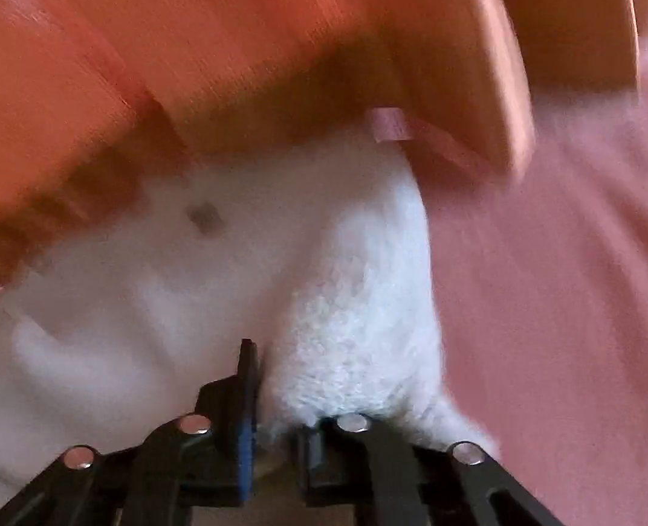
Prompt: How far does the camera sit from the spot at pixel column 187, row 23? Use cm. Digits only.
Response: 17.1

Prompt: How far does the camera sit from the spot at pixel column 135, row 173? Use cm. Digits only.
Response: 27.8

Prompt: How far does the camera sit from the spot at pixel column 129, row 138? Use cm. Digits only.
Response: 25.1

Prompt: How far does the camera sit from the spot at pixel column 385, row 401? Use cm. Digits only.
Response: 9.6

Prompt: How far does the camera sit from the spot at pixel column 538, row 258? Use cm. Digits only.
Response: 18.3

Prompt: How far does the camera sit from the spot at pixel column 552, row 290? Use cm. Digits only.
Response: 16.9

